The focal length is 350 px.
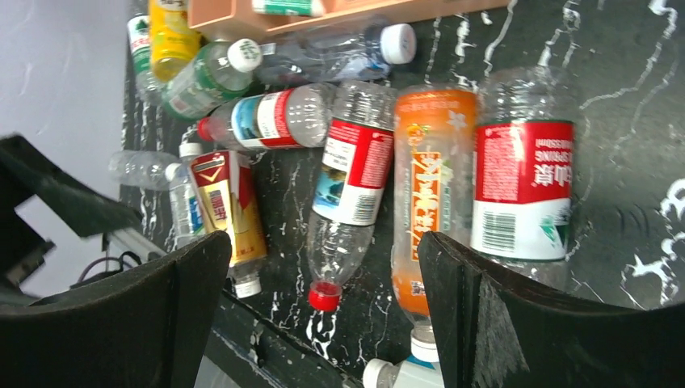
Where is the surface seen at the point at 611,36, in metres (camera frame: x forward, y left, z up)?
(0.239, -0.186, 0.111)

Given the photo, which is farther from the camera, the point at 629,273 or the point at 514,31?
the point at 514,31

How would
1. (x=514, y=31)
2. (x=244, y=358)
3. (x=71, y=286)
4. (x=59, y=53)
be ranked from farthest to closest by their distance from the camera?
(x=71, y=286)
(x=59, y=53)
(x=244, y=358)
(x=514, y=31)

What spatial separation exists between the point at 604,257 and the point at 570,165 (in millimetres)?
80

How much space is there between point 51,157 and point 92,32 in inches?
10.12

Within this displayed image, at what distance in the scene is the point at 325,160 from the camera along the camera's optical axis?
12.71 inches

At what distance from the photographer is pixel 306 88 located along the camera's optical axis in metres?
0.348

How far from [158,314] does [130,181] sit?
59.2cm

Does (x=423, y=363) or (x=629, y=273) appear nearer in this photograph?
(x=629, y=273)

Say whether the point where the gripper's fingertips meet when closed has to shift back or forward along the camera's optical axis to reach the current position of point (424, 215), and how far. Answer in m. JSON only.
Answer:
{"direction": "forward", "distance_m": 0.115}

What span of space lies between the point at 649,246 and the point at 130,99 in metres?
0.817

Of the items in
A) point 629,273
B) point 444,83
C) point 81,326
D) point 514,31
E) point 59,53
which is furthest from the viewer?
point 59,53

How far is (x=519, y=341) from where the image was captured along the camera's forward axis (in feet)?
0.228

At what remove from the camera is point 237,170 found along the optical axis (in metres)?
0.432

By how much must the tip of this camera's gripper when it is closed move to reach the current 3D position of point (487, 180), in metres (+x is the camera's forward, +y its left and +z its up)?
(0.088, -0.106, 0.029)

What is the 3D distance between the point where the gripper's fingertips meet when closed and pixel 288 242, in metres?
0.301

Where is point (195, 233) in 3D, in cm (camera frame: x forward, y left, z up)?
(46.1, 19.4, -4.7)

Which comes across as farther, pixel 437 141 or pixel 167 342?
pixel 437 141

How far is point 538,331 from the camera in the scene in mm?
63

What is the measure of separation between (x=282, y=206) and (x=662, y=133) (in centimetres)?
36.4

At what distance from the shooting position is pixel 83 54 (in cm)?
67.4

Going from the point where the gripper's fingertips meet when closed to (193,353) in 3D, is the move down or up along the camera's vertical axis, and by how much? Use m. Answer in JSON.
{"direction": "down", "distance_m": 0.033}

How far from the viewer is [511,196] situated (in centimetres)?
22.6

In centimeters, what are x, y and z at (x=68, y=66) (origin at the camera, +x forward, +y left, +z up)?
(66.3, 52.6, 25.0)

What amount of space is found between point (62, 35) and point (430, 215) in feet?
2.520

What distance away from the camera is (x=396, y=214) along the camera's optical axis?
290 millimetres

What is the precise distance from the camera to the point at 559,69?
0.850ft
